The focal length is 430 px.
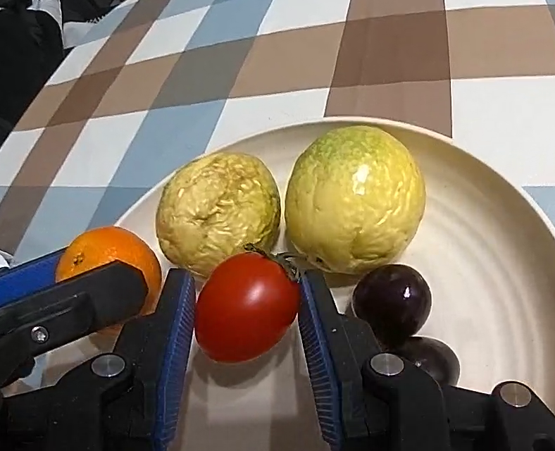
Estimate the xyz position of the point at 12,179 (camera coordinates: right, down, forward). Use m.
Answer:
(-0.245, -0.038, 0.345)

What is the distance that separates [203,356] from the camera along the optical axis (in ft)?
0.59

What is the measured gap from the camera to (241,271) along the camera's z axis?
131 millimetres

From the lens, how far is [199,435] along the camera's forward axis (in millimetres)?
163

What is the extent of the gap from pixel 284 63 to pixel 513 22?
155mm

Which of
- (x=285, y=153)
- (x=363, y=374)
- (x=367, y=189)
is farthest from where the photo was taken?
(x=285, y=153)

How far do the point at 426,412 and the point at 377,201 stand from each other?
8.4 centimetres

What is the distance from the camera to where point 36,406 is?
7.0 cm

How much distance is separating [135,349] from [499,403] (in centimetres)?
7.5

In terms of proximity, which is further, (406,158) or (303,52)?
(303,52)

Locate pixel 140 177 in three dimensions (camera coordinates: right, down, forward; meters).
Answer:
(-0.088, -0.030, 0.269)

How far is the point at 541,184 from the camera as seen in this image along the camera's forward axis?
0.538 feet

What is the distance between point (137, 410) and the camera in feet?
0.24

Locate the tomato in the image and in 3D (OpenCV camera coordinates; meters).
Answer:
(248, 309), at (-0.008, 0.025, 0.126)

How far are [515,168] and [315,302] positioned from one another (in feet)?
0.41

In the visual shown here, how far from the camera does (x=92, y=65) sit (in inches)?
15.81

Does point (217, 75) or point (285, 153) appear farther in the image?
point (217, 75)

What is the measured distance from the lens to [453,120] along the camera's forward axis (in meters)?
0.20
